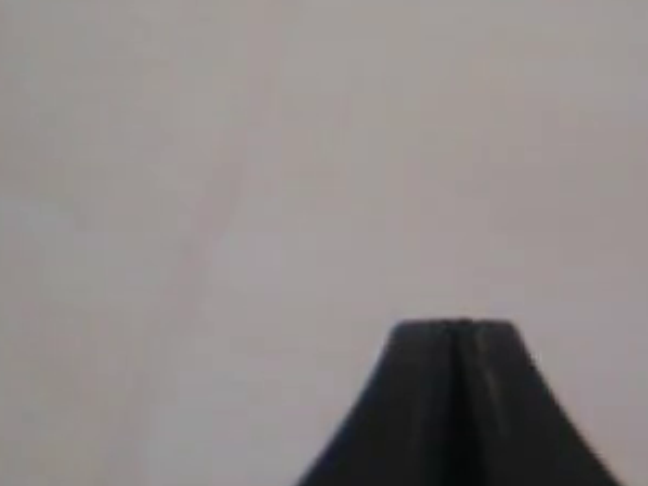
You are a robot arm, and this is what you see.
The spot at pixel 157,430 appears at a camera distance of 15 in.
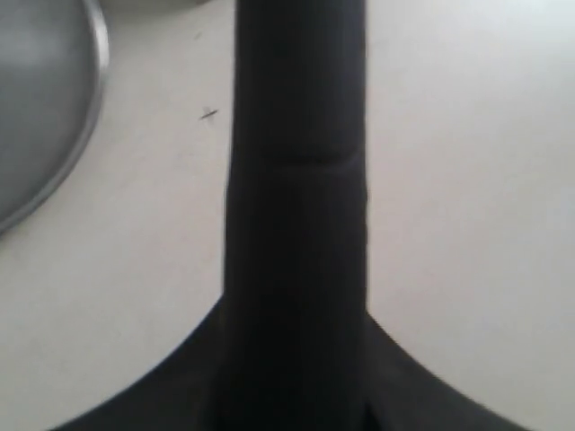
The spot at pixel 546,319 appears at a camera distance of 11 in.
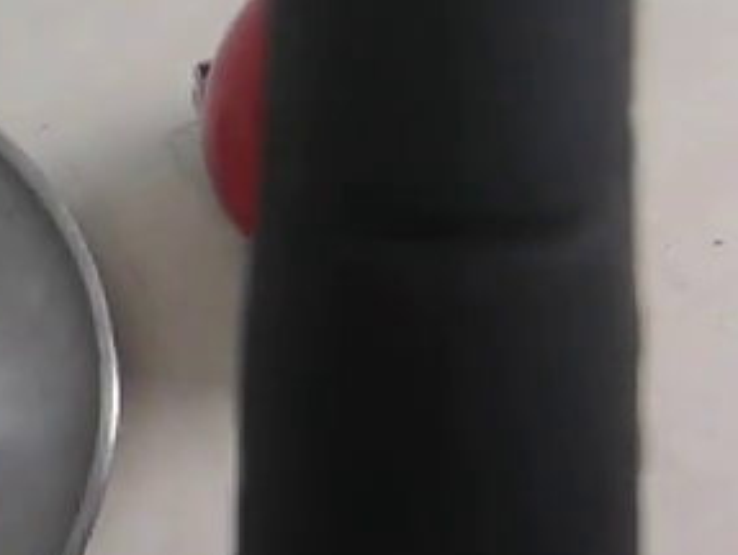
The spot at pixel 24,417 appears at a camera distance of 13 in.
